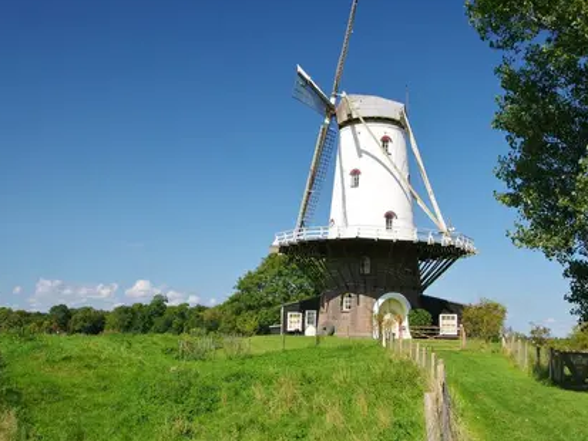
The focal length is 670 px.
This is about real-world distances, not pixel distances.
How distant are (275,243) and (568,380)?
21.4m

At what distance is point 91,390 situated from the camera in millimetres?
21484

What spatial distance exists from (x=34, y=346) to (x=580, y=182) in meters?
20.5

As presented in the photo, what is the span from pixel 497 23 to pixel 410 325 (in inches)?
875

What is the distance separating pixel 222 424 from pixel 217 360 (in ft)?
25.2

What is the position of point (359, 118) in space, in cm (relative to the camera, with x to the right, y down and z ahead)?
(406, -629, 4095)

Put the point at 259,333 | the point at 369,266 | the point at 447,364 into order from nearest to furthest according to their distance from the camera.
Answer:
the point at 447,364 → the point at 369,266 → the point at 259,333

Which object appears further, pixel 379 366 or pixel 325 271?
pixel 325 271

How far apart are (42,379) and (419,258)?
968 inches

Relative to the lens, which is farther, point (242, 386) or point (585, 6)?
point (242, 386)

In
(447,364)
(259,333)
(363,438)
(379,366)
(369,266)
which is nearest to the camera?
(363,438)

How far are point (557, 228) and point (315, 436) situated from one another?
27.2 feet

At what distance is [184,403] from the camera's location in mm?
19770

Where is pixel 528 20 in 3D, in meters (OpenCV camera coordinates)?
(5.97, -5.08, 16.53)

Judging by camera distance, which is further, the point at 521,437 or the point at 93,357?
the point at 93,357

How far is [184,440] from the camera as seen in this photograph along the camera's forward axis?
1789 cm

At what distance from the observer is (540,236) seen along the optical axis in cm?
1770

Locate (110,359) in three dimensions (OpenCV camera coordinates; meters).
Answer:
(-6.60, 5.00, 24.69)

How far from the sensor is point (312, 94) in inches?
1728

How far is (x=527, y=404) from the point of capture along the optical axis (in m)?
16.8

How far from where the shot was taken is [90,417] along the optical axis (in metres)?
19.6

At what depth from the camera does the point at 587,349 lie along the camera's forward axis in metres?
27.5

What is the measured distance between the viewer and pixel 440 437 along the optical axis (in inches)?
365
